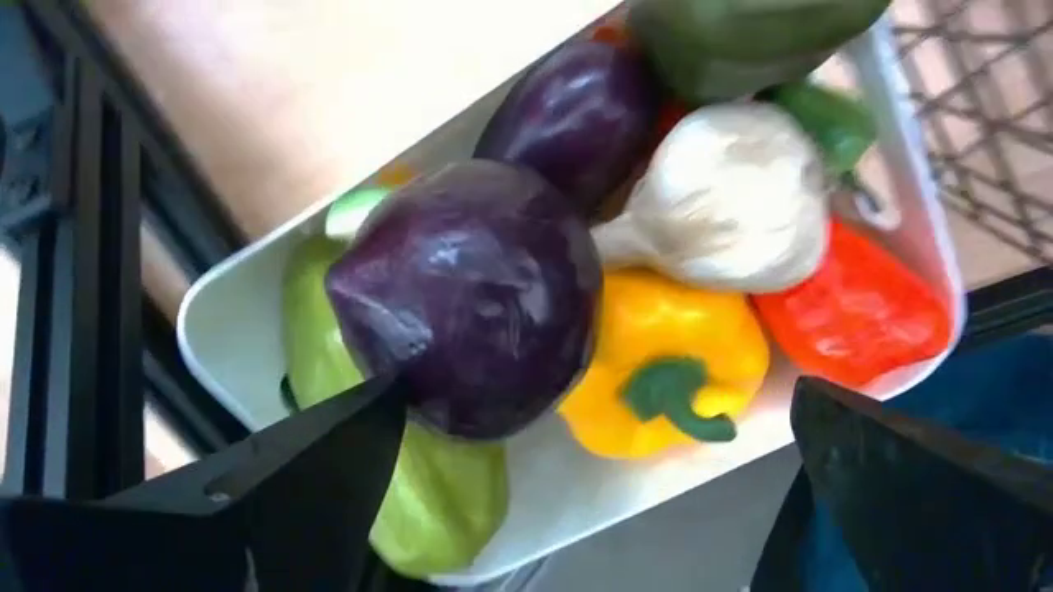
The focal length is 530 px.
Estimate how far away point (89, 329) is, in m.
0.142
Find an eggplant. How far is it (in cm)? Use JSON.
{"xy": [463, 282], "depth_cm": 9.9}
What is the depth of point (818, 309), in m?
0.151
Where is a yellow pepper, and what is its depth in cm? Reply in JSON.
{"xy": [660, 397], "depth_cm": 15.8}
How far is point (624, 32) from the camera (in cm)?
13.3
